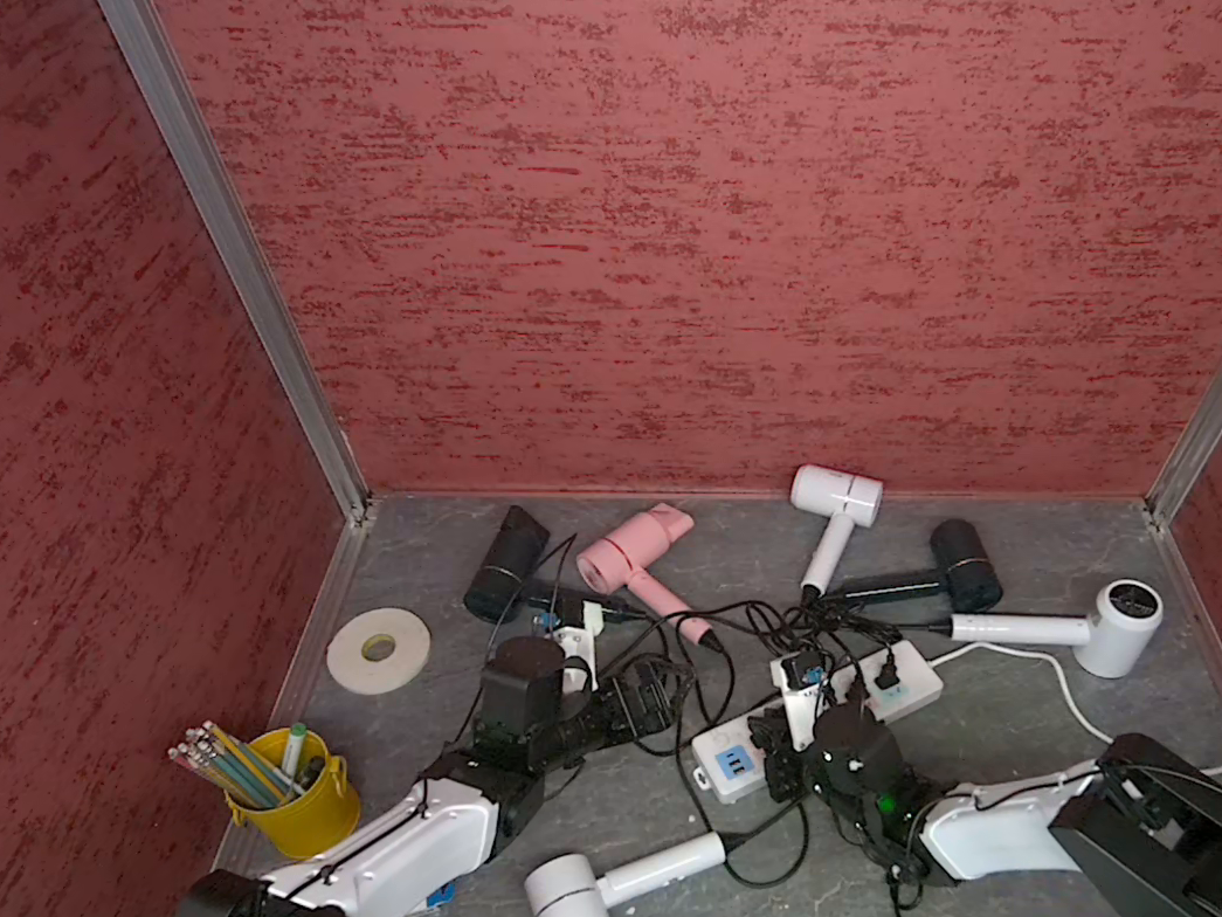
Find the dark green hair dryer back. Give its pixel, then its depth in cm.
(964, 573), 108.5 cm
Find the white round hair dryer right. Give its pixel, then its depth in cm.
(1117, 629), 98.2 cm
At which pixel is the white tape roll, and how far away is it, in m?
(413, 643), 1.064 m
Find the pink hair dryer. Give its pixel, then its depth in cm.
(622, 557), 108.7 cm
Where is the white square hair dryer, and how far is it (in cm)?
(848, 501), 115.5 cm
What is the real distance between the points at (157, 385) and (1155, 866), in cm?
95.2
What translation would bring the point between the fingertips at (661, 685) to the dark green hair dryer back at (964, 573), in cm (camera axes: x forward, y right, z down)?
21.2, 37.3, -11.7
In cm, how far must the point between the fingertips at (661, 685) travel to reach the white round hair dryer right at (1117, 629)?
53.4
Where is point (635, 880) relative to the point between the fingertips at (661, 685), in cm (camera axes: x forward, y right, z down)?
-3.2, -2.3, 18.9
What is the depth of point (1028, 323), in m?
1.035
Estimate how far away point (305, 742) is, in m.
0.859
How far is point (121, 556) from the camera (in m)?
0.787
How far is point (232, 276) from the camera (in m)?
0.958
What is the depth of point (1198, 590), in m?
1.200
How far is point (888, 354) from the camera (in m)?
1.067
